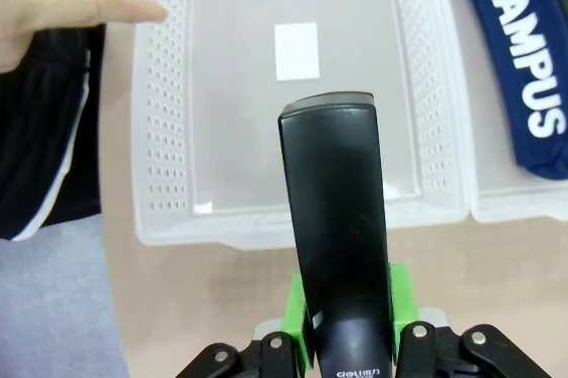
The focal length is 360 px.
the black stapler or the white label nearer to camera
The black stapler
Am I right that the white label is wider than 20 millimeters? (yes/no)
Yes
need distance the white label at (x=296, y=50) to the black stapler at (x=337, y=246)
230 millimeters
